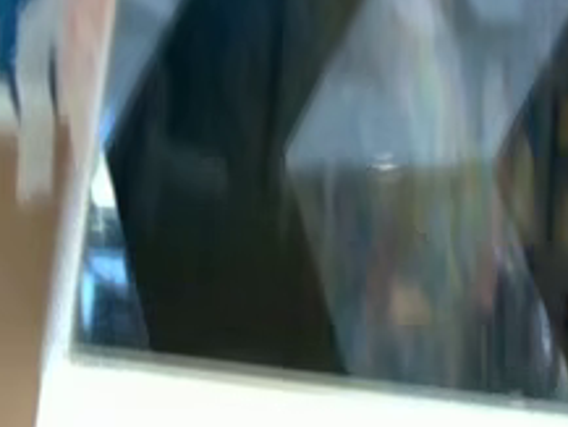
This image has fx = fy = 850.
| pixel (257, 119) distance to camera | 86.1cm |
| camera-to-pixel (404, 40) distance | 82.1cm |
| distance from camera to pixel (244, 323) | 84.5cm |
